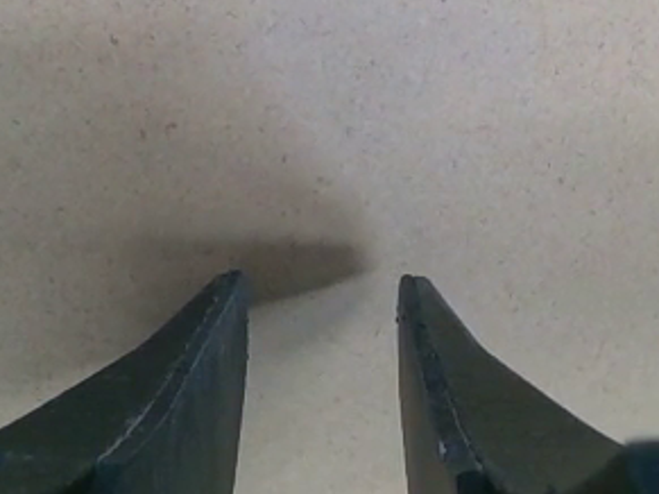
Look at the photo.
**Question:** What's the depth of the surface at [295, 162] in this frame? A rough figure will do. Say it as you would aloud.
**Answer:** fifteen centimetres

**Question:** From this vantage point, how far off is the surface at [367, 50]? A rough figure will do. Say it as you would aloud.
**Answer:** fourteen centimetres

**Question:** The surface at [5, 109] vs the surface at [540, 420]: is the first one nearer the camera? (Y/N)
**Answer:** N

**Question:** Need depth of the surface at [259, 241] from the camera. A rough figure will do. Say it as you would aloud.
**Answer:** fifteen centimetres

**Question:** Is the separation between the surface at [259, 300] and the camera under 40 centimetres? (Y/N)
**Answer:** Y

